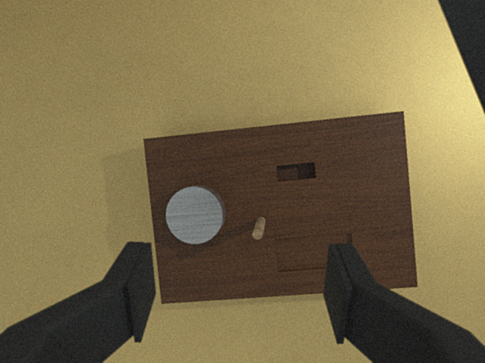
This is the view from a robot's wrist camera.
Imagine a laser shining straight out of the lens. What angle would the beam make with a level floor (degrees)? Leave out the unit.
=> 84
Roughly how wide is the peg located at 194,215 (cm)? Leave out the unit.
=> 4.5
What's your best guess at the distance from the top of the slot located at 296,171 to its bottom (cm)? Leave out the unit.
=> 1.4
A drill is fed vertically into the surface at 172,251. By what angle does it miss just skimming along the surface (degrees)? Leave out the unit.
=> 90
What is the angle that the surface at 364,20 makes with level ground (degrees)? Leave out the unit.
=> 0
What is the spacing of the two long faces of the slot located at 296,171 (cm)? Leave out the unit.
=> 1.3
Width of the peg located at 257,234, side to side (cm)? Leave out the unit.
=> 0.7
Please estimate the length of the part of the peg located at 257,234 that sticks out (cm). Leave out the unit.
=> 5.7
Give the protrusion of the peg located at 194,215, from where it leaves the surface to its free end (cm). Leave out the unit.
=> 1.7
